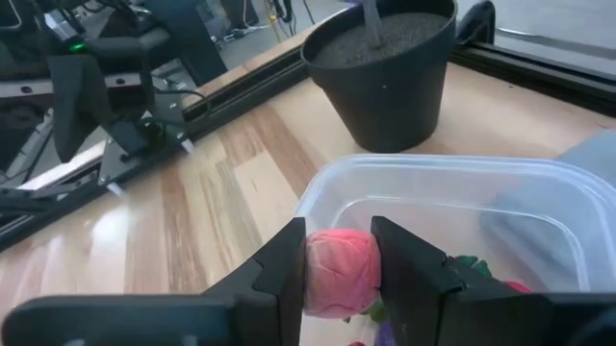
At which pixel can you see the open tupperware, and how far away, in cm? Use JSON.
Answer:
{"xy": [423, 201], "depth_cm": 16.4}

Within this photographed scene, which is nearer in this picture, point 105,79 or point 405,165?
point 405,165

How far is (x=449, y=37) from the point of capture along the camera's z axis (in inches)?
8.38

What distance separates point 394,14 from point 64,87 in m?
0.266

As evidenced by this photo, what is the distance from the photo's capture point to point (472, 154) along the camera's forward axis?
250 millimetres

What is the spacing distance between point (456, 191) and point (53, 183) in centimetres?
52.5

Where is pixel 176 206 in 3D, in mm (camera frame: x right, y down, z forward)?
(-144, 34, 337)

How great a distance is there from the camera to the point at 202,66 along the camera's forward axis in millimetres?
780

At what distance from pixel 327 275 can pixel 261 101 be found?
0.377 metres

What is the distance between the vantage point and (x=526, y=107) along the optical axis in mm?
265

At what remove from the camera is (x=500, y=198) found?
14.1 cm

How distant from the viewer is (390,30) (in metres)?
0.262

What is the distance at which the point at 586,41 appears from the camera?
5.429ft

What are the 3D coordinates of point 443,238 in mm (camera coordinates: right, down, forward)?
(90, 43, 210)

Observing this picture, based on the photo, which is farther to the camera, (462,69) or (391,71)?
(462,69)

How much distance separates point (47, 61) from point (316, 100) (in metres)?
0.259

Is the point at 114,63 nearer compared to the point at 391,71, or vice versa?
the point at 391,71

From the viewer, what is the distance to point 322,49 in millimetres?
279
